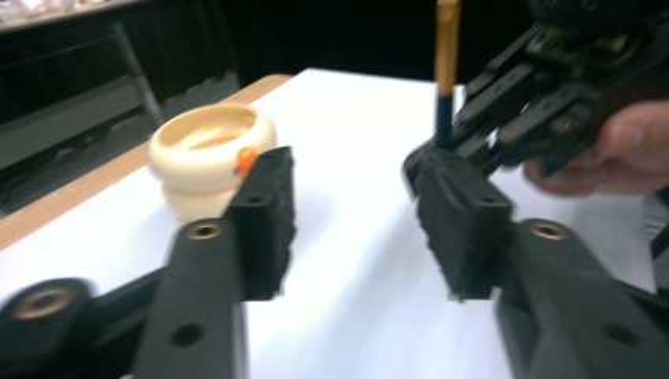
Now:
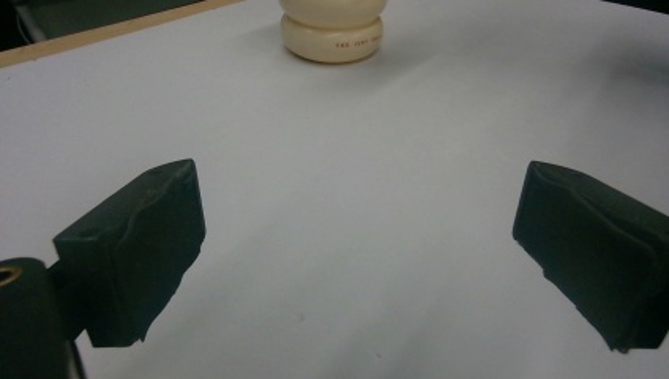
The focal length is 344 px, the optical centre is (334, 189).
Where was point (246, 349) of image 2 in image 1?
out of view
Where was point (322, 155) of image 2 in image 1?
out of view
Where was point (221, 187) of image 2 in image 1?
out of view
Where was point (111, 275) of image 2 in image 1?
on the gripper
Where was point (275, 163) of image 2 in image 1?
out of view
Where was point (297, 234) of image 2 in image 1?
out of view
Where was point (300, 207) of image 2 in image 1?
out of view
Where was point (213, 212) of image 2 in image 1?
out of view
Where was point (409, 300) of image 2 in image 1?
out of view
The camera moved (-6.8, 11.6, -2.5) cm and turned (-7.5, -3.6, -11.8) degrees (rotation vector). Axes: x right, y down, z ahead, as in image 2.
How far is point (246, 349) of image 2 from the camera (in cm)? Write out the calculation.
Same point in image 1: out of view, so can't triangulate
Estimated depth ≈ 14.4 cm
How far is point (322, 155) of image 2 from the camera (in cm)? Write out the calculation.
Same point in image 1: out of view, so can't triangulate
Estimated depth ≈ 23.7 cm
